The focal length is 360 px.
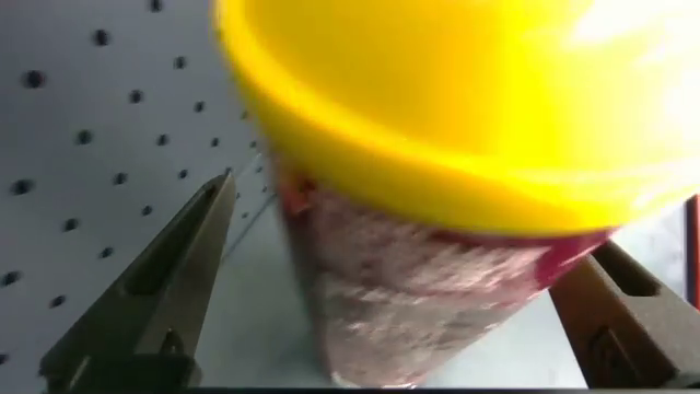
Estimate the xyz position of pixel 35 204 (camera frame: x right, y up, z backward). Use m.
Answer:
(-0.113, 0.001, -0.130)

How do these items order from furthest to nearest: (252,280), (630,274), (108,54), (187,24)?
(252,280), (187,24), (108,54), (630,274)

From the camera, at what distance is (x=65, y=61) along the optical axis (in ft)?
0.396

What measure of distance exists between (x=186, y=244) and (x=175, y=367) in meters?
0.035

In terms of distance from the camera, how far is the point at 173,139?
0.175 m

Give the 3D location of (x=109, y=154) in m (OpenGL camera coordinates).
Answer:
(-0.099, 0.021, -0.148)

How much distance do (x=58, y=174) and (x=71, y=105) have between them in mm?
26

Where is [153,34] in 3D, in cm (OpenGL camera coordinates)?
(-7.9, 7.0, -14.6)

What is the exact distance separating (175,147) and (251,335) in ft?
0.391

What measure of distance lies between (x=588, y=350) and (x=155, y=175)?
0.595 feet

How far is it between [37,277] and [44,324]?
2.5cm

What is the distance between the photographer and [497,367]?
206 millimetres

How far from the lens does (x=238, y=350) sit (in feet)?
0.703

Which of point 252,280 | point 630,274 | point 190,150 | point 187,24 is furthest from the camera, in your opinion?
point 252,280

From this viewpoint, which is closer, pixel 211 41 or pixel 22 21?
pixel 22 21

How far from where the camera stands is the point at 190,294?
0.088m

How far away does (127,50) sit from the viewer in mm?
139

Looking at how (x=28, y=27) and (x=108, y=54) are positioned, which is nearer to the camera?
(x=28, y=27)

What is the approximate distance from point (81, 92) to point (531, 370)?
0.835ft

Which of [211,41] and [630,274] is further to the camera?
[211,41]

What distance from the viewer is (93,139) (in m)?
0.139

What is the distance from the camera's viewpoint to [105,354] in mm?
63

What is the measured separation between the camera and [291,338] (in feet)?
0.715
